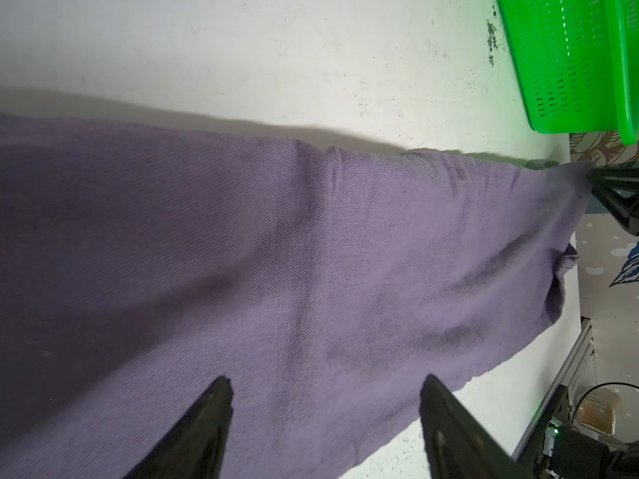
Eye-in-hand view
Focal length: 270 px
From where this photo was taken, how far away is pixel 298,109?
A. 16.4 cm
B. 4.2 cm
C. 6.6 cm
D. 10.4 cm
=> A
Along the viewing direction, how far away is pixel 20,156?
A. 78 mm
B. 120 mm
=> A
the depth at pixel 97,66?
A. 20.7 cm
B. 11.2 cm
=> B
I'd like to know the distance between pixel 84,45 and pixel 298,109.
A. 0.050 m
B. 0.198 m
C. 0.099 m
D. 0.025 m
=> C
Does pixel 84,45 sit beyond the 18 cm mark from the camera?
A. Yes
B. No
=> B
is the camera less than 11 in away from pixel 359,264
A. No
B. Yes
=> B
